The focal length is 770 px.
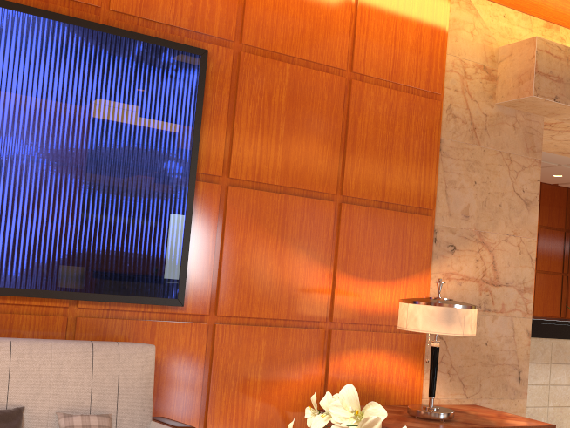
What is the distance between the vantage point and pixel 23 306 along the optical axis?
391cm

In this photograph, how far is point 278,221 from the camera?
15.2ft

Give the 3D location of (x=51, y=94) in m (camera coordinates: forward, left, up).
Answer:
(3.94, 1.19, 0.61)

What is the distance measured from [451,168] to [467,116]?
1.36ft

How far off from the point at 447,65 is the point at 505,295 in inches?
67.5

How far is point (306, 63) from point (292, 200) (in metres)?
0.86

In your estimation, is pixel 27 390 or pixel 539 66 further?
pixel 539 66

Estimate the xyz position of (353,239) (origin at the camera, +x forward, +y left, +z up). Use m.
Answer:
(4.92, -0.44, -0.16)

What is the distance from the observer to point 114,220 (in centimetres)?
409

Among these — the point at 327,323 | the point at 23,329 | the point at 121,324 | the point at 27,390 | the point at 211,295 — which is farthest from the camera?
the point at 327,323

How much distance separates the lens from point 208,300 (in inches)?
173

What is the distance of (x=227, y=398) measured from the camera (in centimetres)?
444

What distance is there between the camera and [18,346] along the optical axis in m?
3.63

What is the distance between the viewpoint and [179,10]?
172 inches

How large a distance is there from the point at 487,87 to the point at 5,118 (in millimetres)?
3399

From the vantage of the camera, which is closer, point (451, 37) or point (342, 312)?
point (342, 312)

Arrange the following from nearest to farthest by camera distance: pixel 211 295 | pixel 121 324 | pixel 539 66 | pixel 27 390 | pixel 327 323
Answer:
pixel 27 390
pixel 121 324
pixel 211 295
pixel 327 323
pixel 539 66

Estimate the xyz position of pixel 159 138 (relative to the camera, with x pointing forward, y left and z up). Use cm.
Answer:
(423, 68, 41)

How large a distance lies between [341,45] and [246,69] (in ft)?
2.35

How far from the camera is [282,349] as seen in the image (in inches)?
183

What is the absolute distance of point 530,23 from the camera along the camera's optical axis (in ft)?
19.2

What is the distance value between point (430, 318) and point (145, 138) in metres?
1.85

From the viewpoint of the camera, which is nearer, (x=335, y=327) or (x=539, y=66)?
(x=335, y=327)
